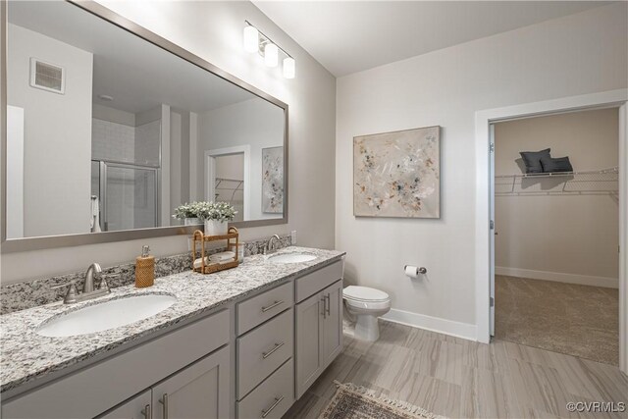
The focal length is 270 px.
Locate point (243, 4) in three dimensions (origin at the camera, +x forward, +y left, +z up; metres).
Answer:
(1.89, 0.49, 1.43)

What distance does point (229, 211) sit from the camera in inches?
65.8

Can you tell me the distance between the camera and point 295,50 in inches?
96.1

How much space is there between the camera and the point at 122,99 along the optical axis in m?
1.26

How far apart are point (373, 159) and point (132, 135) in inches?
85.9

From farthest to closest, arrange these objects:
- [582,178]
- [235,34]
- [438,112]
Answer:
[582,178]
[438,112]
[235,34]

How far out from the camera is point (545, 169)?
3785 mm

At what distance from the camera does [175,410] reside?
2.96 feet

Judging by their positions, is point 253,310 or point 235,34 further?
point 235,34

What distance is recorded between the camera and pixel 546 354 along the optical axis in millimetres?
2162

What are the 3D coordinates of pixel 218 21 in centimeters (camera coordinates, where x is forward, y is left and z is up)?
(171, 60, 119)

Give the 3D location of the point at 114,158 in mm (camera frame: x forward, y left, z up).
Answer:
(1226, 902, 231)

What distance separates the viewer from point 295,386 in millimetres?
1513

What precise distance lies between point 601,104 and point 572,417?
2.12 meters

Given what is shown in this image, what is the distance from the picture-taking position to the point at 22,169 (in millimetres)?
985

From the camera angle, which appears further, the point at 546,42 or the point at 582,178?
the point at 582,178

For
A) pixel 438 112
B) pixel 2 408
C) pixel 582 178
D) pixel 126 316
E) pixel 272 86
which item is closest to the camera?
pixel 2 408

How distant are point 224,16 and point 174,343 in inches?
74.6

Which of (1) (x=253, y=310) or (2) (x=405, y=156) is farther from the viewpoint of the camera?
(2) (x=405, y=156)

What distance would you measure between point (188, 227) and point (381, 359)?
175cm

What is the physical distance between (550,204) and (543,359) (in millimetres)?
2772

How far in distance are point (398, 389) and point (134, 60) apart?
8.00 ft

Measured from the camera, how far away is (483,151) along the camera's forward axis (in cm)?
237
